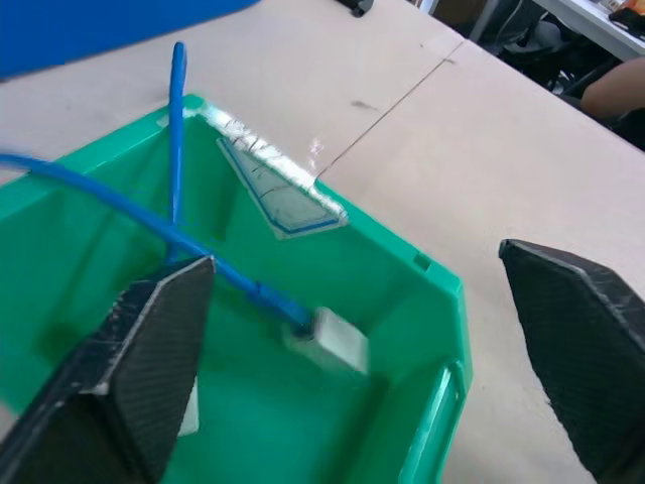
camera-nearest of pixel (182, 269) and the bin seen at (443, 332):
Pixel (182, 269)
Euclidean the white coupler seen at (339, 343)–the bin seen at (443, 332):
4.8cm
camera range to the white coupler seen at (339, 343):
18.5cm
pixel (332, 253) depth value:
17.5cm
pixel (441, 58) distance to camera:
48.9cm
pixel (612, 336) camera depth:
6.2cm
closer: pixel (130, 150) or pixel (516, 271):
Pixel (516, 271)
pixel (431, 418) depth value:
15.5cm
